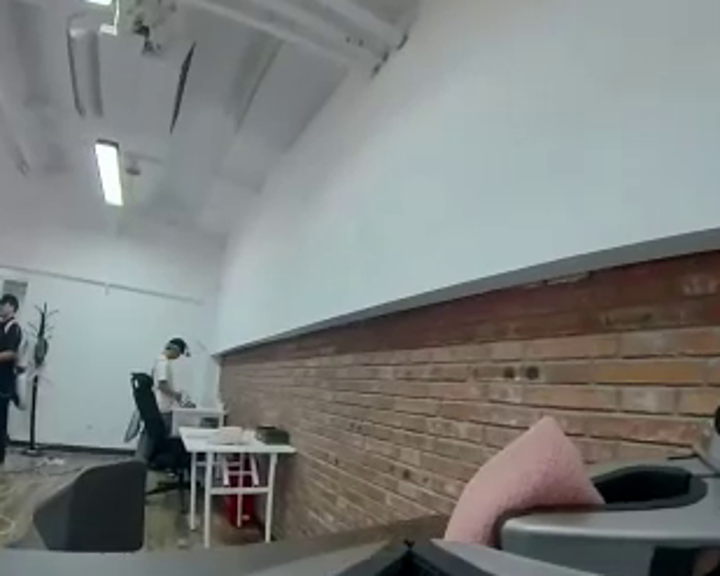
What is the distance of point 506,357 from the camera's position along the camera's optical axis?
0.89 meters

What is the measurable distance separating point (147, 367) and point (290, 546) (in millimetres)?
4557

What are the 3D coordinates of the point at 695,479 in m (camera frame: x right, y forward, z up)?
(0.149, 0.099, -0.078)

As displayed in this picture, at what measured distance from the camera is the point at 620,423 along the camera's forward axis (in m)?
0.58

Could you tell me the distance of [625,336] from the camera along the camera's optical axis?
0.63 meters

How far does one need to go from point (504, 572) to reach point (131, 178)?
457.2cm

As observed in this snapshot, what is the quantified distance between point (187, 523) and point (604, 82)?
11.069 feet

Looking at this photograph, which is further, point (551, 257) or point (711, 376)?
point (551, 257)

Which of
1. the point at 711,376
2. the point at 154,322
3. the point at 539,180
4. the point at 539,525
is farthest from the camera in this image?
the point at 154,322

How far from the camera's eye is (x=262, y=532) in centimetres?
221.1

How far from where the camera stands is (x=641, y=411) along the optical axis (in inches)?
21.69

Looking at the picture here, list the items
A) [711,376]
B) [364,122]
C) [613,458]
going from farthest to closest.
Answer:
[364,122]
[613,458]
[711,376]

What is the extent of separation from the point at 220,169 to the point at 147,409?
2458 millimetres

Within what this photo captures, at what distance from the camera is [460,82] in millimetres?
1194

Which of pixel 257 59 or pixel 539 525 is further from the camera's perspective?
pixel 257 59

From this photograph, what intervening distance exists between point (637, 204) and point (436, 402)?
790 millimetres

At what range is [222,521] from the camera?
2376mm

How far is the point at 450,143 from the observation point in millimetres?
1145

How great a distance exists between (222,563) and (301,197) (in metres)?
2.19

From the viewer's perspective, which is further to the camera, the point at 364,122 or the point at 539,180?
the point at 364,122

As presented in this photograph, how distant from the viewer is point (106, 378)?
400.1cm

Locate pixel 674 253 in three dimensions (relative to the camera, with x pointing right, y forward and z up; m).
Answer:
(0.602, 0.542, 0.100)

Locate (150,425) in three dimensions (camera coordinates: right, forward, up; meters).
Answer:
(-1.876, 2.729, -1.119)
